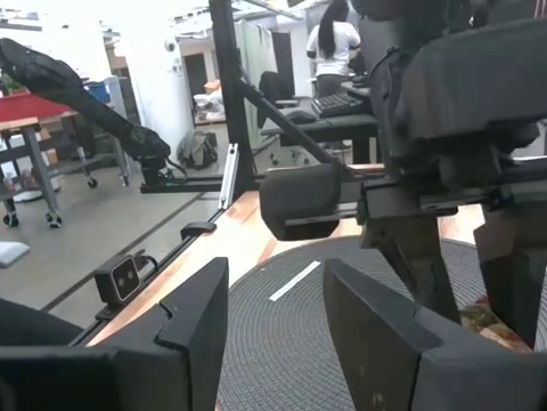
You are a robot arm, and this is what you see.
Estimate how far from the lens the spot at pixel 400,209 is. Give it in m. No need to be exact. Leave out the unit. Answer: 0.18
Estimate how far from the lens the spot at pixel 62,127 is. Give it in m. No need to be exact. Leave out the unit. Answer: 4.07
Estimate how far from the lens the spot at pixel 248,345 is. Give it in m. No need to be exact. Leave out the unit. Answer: 0.36
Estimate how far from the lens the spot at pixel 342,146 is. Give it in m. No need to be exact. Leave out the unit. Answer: 1.34
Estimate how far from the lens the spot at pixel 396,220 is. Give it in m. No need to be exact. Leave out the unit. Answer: 0.18
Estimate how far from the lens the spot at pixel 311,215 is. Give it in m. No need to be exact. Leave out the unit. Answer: 0.18
